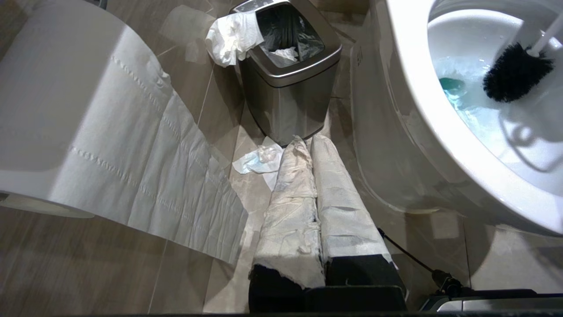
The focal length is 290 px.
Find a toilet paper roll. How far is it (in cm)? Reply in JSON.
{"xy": [104, 153], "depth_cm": 14.6}
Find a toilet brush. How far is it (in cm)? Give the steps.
Position in the image: (522, 66)
Edge pixels: (515, 43), (545, 75)
Apparent size = √((545 − 515)² + (75 − 43)²) = 44 px
Physical size ≈ 7.7 cm
Distance from the camera = focal length × physical size ÷ apparent size = 290 × 7.7 ÷ 44 = 50.8 cm
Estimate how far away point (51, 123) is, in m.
0.127
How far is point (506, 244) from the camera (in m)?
0.698
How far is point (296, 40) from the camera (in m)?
0.692
